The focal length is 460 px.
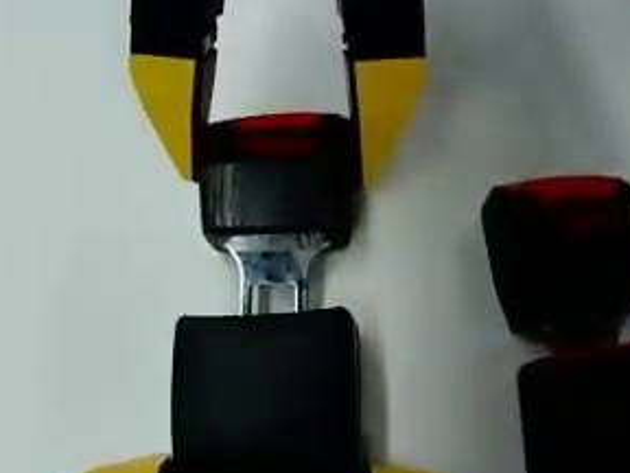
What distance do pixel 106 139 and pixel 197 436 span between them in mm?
147

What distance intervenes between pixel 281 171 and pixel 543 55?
0.139 m

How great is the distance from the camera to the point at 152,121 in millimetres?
137

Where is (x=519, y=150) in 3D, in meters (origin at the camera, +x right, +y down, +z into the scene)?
(0.080, -0.033, 0.166)

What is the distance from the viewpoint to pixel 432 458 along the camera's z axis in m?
0.126

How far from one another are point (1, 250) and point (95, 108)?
0.275 feet

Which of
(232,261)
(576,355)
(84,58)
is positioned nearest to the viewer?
(576,355)

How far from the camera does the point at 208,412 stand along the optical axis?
0.354 feet

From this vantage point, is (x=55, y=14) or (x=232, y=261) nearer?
(x=232, y=261)

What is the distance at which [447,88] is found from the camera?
7.15 inches

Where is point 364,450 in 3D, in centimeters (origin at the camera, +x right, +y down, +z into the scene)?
(1.6, 6.4, 13.0)

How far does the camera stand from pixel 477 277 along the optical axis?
5.82 inches

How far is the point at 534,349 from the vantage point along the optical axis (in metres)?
0.135

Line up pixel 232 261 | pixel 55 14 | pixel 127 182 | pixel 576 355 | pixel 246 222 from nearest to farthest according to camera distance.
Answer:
pixel 576 355
pixel 246 222
pixel 232 261
pixel 127 182
pixel 55 14

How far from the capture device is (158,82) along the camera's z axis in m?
0.128

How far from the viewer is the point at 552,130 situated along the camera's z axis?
0.550ft

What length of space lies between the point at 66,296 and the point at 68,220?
0.036m

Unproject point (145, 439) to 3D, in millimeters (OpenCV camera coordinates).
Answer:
(-55, 68, 137)

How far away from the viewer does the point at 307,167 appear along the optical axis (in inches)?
5.61

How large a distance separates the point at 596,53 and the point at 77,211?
0.251 metres

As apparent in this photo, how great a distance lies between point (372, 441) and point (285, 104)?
0.438ft

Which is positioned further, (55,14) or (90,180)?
(55,14)

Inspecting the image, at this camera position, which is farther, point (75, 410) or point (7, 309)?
point (7, 309)
